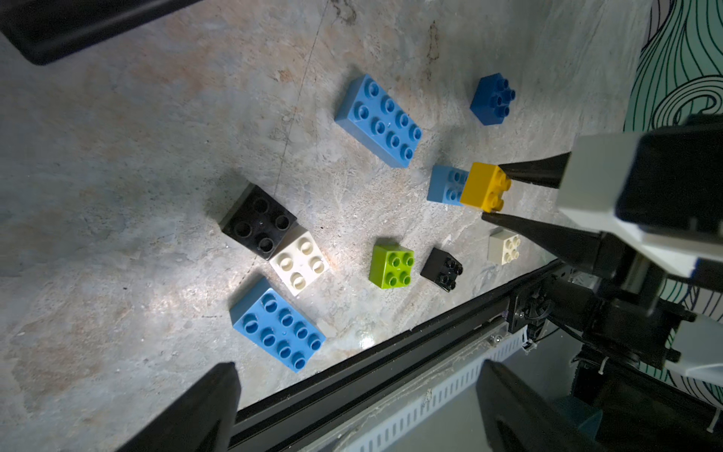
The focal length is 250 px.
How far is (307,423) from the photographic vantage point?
0.22 m

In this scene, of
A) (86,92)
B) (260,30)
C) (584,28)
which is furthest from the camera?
(584,28)

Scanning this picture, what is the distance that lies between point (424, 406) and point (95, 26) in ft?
1.32

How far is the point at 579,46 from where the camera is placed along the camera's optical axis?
337 mm

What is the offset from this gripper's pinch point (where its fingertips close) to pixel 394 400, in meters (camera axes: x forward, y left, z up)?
(0.181, -0.040, -0.124)

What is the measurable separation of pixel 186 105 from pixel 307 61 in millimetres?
77

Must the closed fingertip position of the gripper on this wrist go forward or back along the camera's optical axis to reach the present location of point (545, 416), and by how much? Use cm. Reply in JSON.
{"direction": "back", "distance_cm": 2.9}

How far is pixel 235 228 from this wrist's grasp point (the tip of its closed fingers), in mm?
96

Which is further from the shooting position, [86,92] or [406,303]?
[406,303]

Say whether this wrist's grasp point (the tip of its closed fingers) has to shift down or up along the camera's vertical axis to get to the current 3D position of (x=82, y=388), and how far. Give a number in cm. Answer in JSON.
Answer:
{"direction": "down", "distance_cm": 3.0}

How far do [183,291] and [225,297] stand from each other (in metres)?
0.02

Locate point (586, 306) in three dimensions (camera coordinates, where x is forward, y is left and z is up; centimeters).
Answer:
(36.7, -33.4, -10.3)

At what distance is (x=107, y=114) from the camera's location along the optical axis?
0.12 meters

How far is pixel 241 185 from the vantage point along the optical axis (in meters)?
0.16

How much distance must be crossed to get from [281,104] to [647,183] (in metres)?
0.18

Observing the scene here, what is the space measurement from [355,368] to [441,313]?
12.5cm

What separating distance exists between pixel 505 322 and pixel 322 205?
34.6cm

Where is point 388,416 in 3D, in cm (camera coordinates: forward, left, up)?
(27.7, -3.4, -19.1)

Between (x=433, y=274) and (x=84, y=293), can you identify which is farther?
(x=433, y=274)

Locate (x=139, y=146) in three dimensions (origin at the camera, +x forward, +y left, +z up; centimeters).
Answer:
(13.0, 11.2, 4.0)

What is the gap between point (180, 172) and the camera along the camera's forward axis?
14.1cm

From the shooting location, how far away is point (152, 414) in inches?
6.23

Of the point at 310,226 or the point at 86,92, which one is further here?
the point at 310,226

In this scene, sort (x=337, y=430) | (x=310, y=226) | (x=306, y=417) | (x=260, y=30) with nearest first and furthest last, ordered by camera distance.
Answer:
(x=260, y=30) → (x=310, y=226) → (x=306, y=417) → (x=337, y=430)

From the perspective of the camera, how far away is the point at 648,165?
92 millimetres

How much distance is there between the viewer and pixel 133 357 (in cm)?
14.7

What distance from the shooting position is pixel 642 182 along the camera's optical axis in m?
0.09
